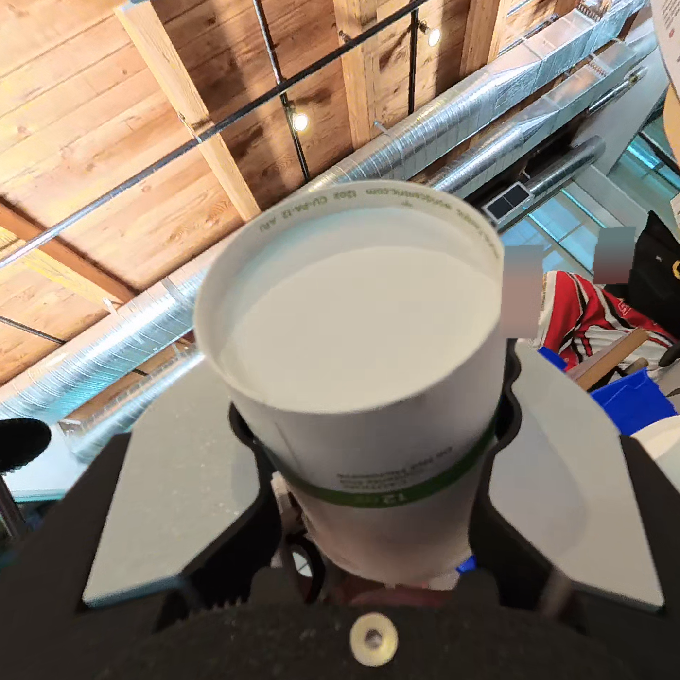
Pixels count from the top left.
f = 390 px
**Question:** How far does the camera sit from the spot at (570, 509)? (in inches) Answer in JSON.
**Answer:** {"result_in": 2.5}

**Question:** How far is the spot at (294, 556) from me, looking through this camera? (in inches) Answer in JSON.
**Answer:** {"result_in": 7.0}

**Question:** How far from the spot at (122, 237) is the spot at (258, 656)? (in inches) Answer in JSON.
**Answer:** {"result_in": 141.2}

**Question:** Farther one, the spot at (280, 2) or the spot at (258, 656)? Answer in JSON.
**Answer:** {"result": "spot at (280, 2)"}

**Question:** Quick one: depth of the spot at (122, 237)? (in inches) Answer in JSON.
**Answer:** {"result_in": 124.7}

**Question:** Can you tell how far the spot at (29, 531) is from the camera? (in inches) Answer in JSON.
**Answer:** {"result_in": 57.0}

